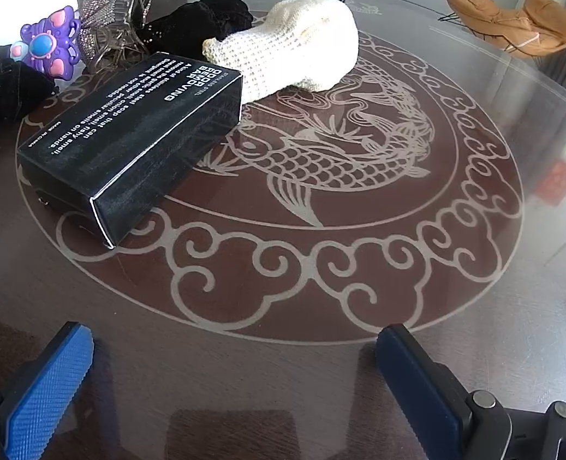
The black box at 131,138 and the cream knit at 298,46: distance in meters? -> 0.116 meters or so.
Please report the distance between the lens and point 468,341. [meters] -> The camera is 0.123 meters from point 468,341.
Measure point 350,337 to the table at 281,373, straight line. [meters] -> I get 0.029 meters.
Which sits closer to the camera, the cream knit at 298,46 or point 296,431, in this frame? -> Point 296,431, by the look of it.
Is the distance from the camera to point 103,25 smaller than the distance from the camera to the table at 281,373? -> no
